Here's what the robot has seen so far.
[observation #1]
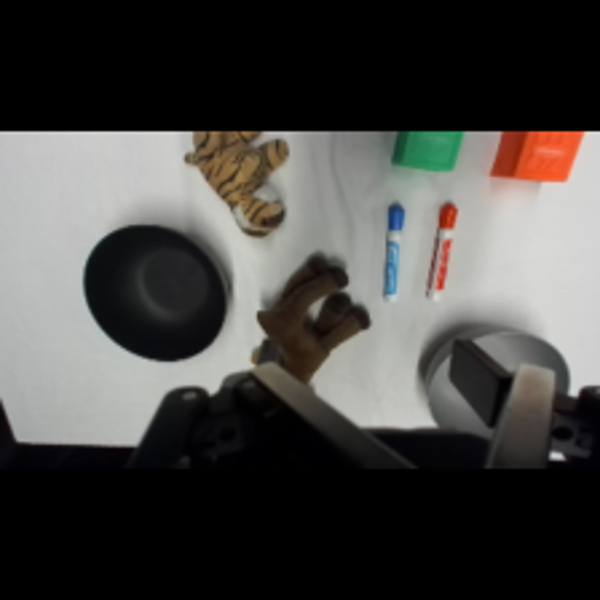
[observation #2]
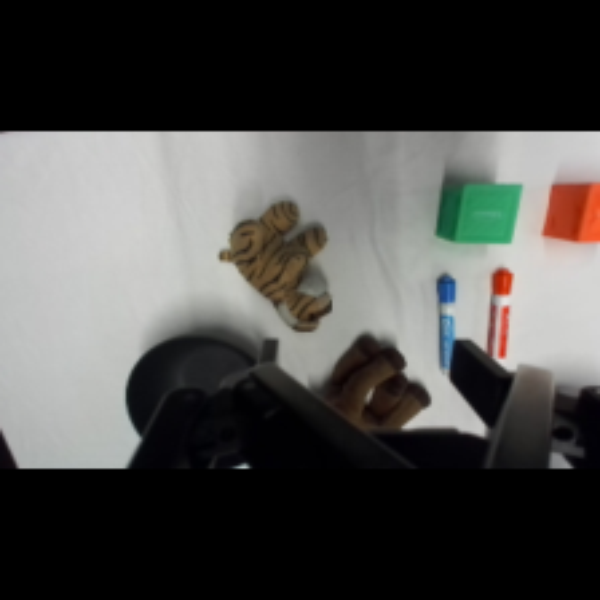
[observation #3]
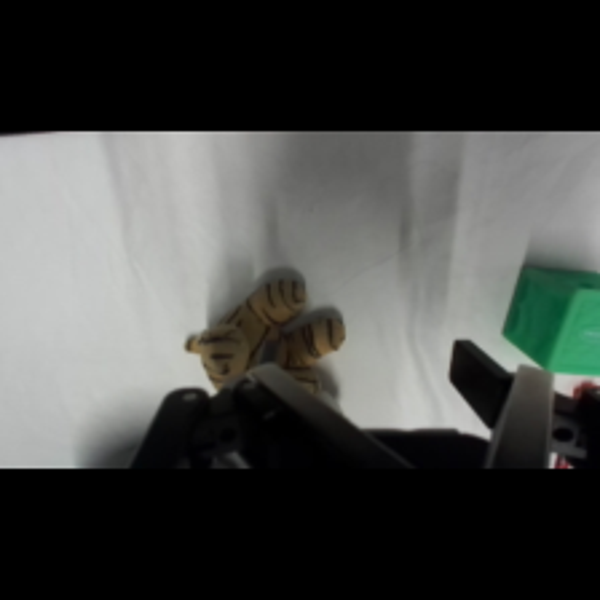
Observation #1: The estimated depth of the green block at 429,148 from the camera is 14 in.
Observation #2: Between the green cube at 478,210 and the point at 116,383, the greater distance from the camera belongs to the point at 116,383.
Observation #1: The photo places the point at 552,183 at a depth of 15 in.
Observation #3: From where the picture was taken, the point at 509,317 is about 10 in away.
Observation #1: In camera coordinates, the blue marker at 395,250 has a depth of 16 in.
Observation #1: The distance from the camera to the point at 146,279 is 18 in.
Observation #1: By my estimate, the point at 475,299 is 18 in from the camera.
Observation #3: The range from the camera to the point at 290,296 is 9 in.
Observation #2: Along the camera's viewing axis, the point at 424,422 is 17 in out.
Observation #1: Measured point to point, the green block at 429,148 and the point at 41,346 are 24 in apart.
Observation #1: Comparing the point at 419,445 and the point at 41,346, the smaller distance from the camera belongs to the point at 419,445.
